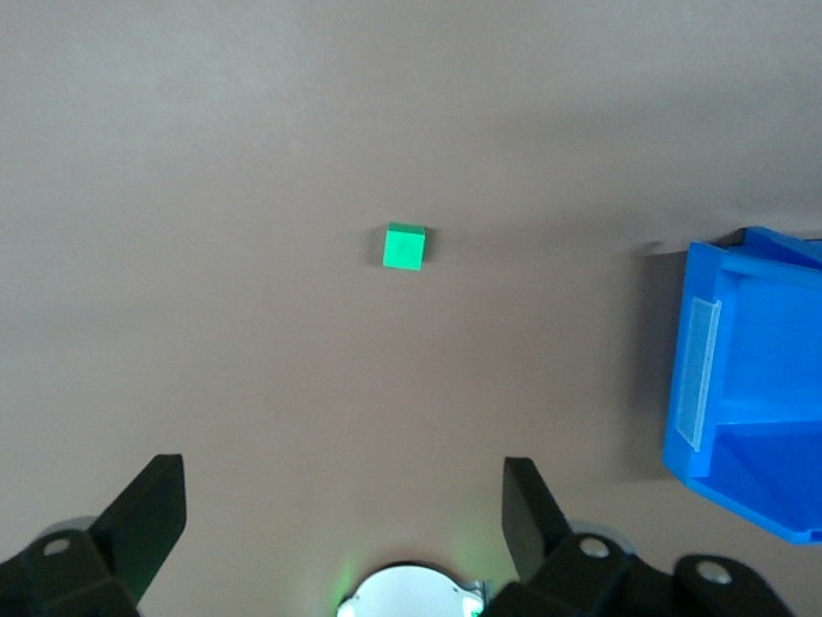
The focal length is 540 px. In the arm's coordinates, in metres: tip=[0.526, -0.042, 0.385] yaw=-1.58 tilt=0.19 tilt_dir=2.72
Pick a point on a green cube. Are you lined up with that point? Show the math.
Green cube: at (404, 245)
Where the gripper would land: (397, 252)
Offset right in the picture: about 0.007 m
Offset up in the picture: about 0.007 m
Picture right, in the arm's axes = (cos(yaw), sin(yaw)) = (cos(-1.58), sin(-1.58)) = (-0.009, -1.000)
Picture up, in the arm's axes = (-sin(yaw), cos(yaw)) = (1.000, -0.009)
Move = offset right * picture right + offset up * picture up = 0.007 * (-0.009, -1.000) + 0.007 * (1.000, -0.009) = (0.007, -0.007) m
Target = tip + move = (0.526, -0.042) + (0.007, -0.007) = (0.533, -0.049) m
Distance to move = sqrt(0.007^2 + (-0.007)^2) = 0.010 m
Lined up (within 0.02 m)? 0.010 < 0.02, so yes
